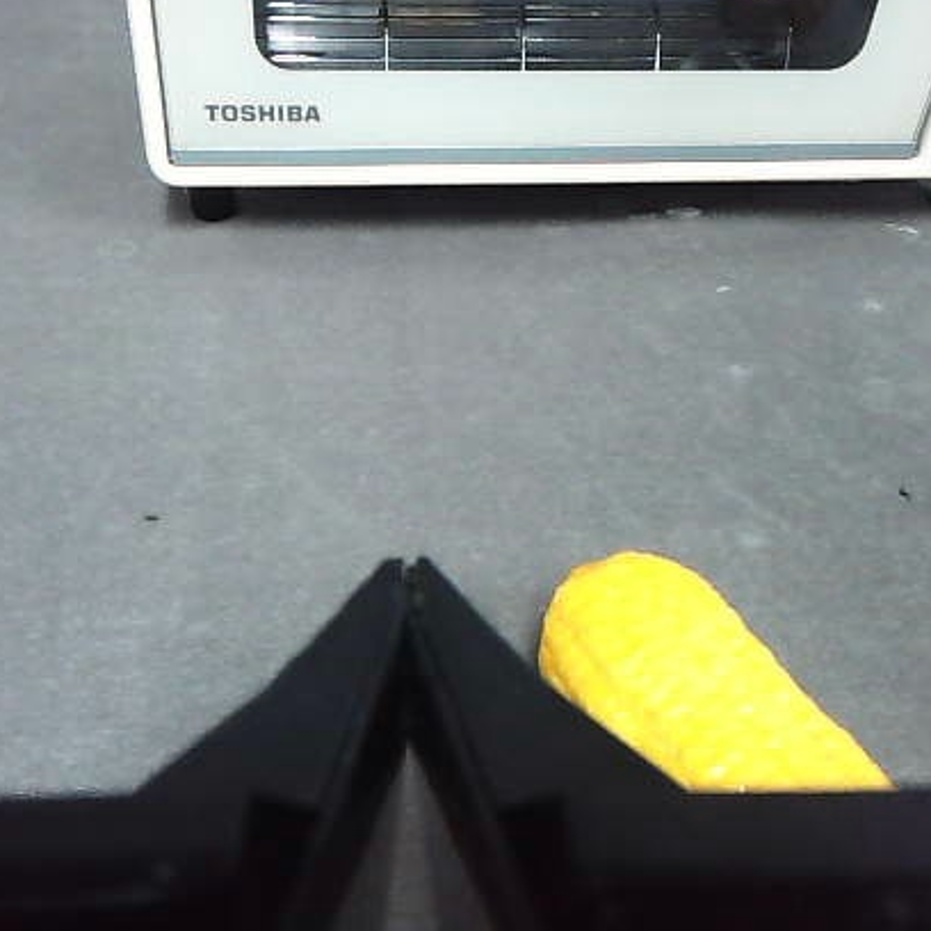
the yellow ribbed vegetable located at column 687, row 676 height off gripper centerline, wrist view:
Down 5.1 cm
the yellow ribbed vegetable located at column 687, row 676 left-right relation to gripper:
Right
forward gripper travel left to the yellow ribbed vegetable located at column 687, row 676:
6.1 cm
